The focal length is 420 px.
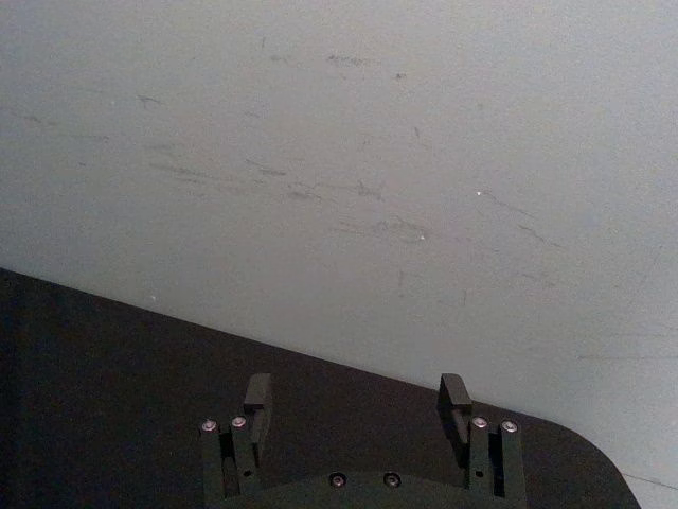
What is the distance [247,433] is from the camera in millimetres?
133

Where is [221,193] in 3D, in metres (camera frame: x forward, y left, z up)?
(0.403, 0.111, 0.059)

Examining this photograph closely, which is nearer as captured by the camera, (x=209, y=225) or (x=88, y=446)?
(x=88, y=446)

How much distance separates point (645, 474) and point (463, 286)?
29.2 cm

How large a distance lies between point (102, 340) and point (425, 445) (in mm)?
315

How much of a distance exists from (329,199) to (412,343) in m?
0.168

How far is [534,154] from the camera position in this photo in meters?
0.344

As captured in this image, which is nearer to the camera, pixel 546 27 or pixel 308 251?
pixel 546 27

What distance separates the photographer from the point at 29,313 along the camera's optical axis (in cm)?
40.5

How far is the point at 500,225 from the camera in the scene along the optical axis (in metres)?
0.370

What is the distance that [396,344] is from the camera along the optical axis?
16.87 inches

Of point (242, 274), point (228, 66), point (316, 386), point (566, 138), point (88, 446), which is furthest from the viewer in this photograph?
point (242, 274)

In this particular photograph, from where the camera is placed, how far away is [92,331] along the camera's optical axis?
40.4cm

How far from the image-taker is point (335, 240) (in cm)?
40.0

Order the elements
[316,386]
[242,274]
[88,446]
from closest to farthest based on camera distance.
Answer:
1. [88,446]
2. [316,386]
3. [242,274]

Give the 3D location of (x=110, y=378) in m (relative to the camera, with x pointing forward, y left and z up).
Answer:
(0.358, 0.195, -0.107)

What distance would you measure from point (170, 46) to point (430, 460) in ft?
1.397

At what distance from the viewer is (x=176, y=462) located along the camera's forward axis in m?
0.304

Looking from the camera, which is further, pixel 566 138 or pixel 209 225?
pixel 209 225

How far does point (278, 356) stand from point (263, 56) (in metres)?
0.282

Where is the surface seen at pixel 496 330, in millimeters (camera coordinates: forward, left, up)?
(406, -156, -74)

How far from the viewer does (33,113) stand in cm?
40.8

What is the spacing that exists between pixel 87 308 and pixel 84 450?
0.581 feet
